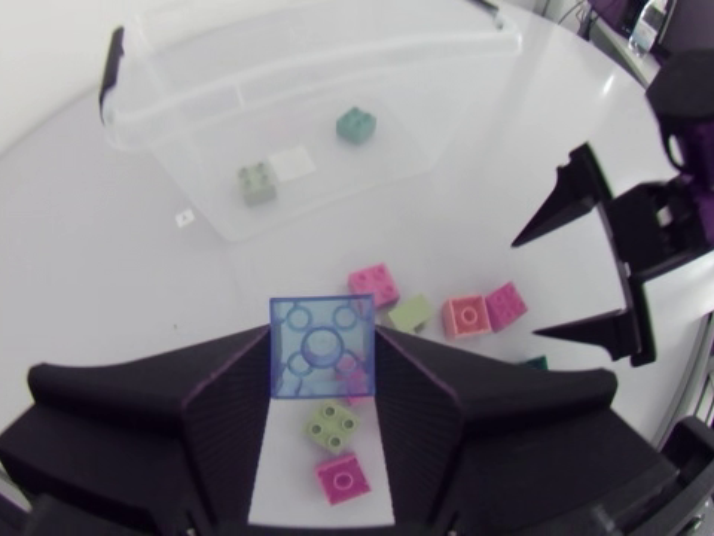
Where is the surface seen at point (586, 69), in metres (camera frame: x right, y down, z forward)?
(0.513, -0.406, 0.507)

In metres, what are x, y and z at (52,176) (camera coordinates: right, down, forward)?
(-0.412, -0.118, 0.307)

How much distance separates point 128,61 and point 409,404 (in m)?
0.247

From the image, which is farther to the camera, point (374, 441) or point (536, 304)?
point (536, 304)

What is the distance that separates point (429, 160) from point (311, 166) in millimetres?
140

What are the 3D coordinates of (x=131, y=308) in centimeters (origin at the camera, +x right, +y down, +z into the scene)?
(-20.2, 4.1, 25.5)

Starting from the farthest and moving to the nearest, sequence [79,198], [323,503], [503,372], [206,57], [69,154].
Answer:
[69,154] → [79,198] → [206,57] → [323,503] → [503,372]

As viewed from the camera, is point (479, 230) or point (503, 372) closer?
point (503, 372)

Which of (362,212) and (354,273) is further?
(362,212)

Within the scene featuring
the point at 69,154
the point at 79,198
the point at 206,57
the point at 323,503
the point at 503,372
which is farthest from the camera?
the point at 69,154

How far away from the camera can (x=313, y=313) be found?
10.2 centimetres

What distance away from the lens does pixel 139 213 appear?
0.294 metres

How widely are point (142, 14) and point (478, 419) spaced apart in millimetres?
330

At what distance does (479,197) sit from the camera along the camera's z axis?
33.0 cm

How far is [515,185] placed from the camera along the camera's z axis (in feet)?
1.120

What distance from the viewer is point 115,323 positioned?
0.812 ft

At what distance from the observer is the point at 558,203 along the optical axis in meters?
0.218

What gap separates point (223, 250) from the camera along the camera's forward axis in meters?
0.286

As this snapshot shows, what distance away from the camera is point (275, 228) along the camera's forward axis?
299 millimetres

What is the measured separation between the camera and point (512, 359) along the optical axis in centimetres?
26.5

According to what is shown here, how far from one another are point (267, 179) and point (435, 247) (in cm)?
16.2

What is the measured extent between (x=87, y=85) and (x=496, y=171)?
64.6 centimetres

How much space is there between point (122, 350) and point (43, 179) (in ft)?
1.002
